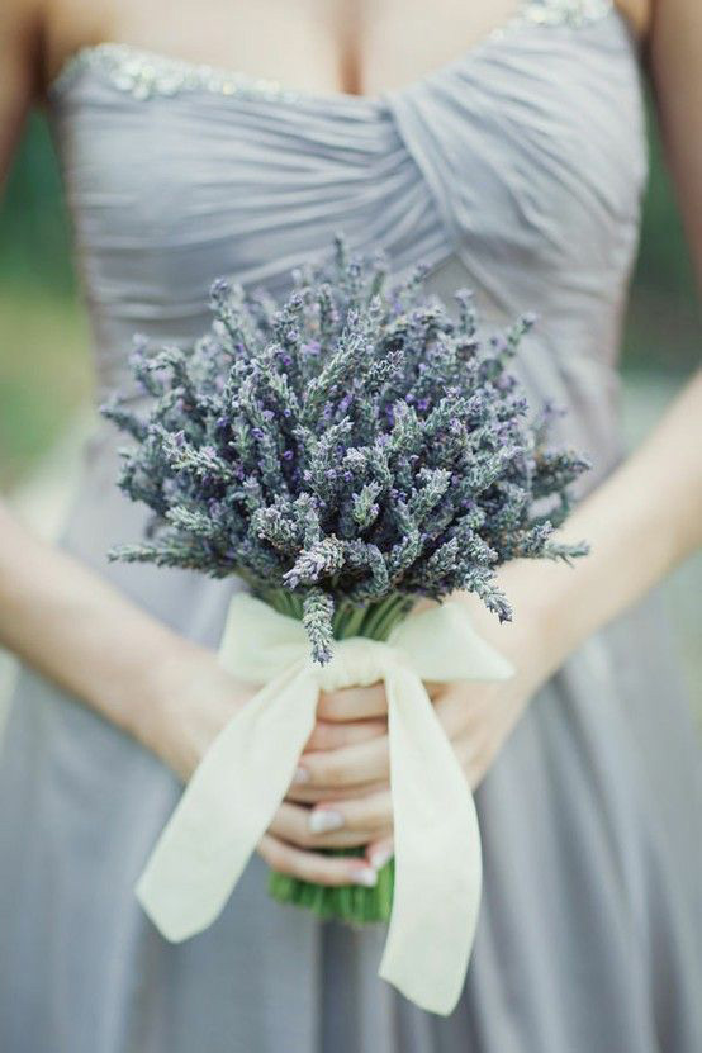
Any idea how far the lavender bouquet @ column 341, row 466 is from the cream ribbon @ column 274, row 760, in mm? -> 176 mm.
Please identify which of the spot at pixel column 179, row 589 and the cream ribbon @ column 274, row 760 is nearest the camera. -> The cream ribbon @ column 274, row 760.
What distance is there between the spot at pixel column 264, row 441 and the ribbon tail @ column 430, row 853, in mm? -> 221 mm.
